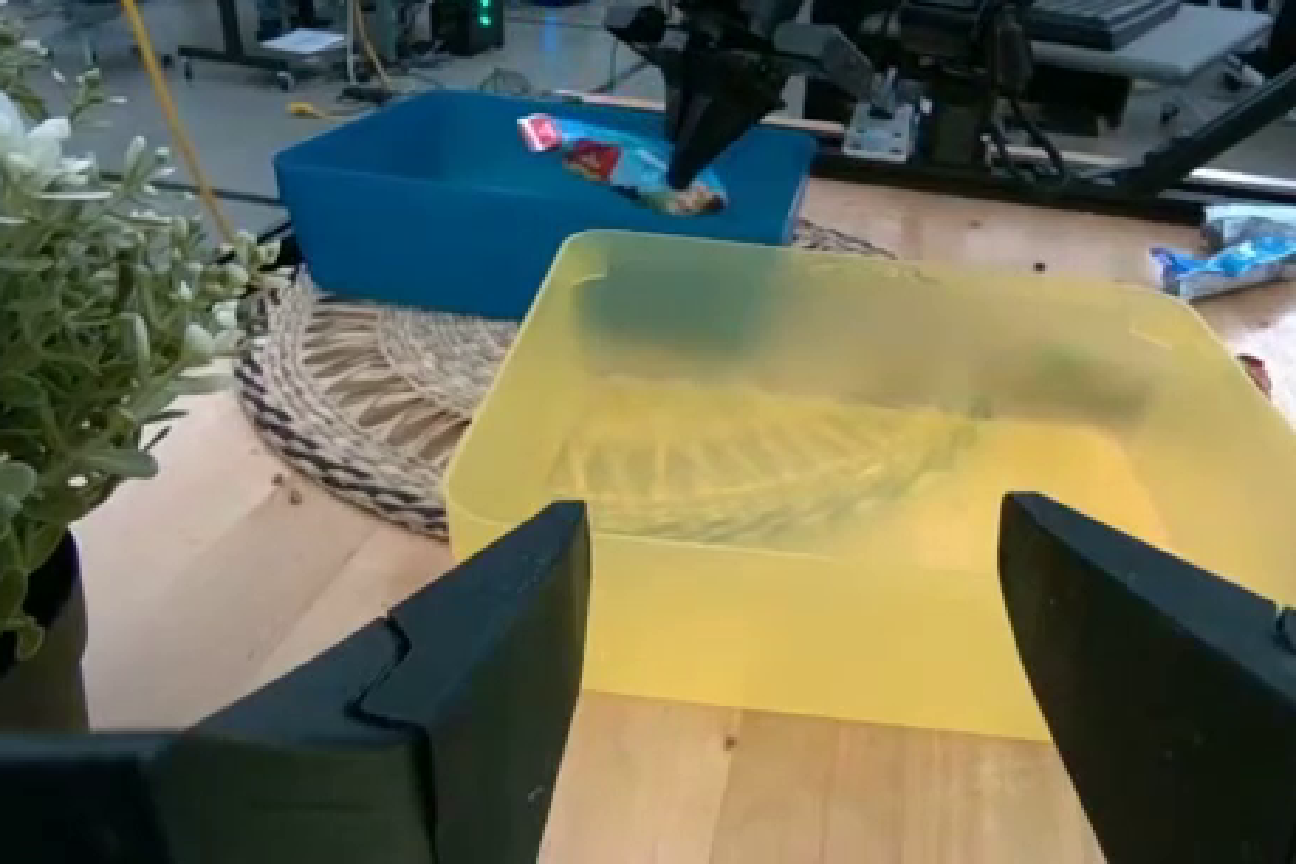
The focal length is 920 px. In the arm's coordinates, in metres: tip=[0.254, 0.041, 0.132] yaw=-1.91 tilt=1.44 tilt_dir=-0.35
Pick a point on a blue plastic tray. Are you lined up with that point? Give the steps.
Blue plastic tray: at (436, 213)
Going straight down, the gripper lands: below the picture
Error right in the picture: about -0.133 m
Error up in the picture: about 0.329 m
Picture right, in the arm's axes = (cos(yaw), sin(yaw)) = (cos(-1.91), sin(-1.91)) = (-0.333, -0.943)
Picture up, in the arm's axes = (-sin(yaw), cos(yaw)) = (0.943, -0.333)
Move = error right * picture right + error up * picture up = -0.133 * (-0.333, -0.943) + 0.329 * (0.943, -0.333) = (0.355, 0.016) m
Target = tip + move = (0.254, 0.041) + (0.355, 0.016) = (0.609, 0.057) m
Length of the move = sqrt(0.355^2 + 0.016^2) = 0.355 m
Lined up (within 0.02 m)? 0.355 >= 0.02, so no
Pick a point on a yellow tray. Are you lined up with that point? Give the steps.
Yellow tray: at (794, 408)
Going straight down, the gripper lands: below the picture
Error right in the picture: about 0.039 m
Error up in the picture: about 0.267 m
Picture right, in the arm's axes = (cos(yaw), sin(yaw)) = (cos(-1.91), sin(-1.91)) = (-0.333, -0.943)
Picture up, in the arm's axes = (-sin(yaw), cos(yaw)) = (0.943, -0.333)
Move = error right * picture right + error up * picture up = 0.039 * (-0.333, -0.943) + 0.267 * (0.943, -0.333) = (0.239, -0.126) m
Target = tip + move = (0.254, 0.041) + (0.239, -0.126) = (0.493, -0.085) m
Length of the move = sqrt(0.239^2 + (-0.126)^2) = 0.270 m
Lined up (within 0.02 m)? 0.270 >= 0.02, so no
